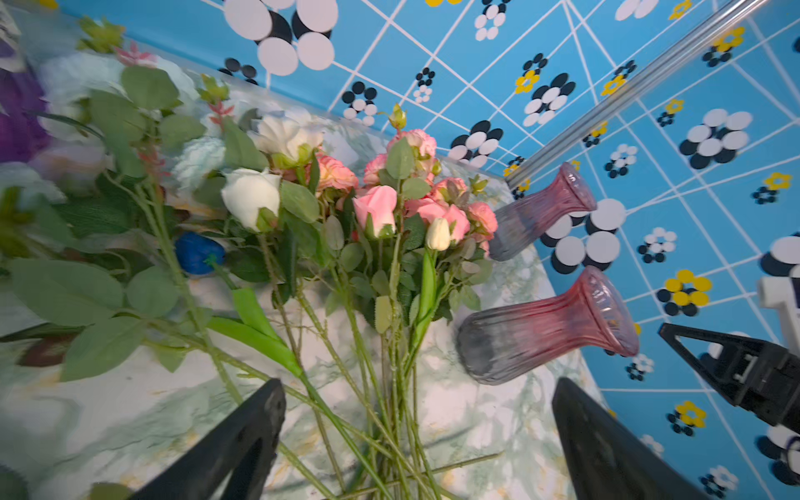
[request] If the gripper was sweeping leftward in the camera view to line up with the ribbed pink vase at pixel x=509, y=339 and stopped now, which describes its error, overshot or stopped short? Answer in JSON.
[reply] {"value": "overshot"}
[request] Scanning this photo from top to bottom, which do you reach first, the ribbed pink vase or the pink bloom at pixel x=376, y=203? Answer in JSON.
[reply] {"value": "the pink bloom"}
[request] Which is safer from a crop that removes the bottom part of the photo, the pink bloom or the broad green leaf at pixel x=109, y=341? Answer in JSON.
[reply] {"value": "the pink bloom"}
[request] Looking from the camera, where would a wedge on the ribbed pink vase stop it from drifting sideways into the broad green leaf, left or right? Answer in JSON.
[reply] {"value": "left"}
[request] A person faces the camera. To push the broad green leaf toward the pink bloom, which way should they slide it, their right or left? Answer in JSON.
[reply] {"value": "left"}
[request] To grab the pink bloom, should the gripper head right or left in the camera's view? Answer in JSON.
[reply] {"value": "left"}
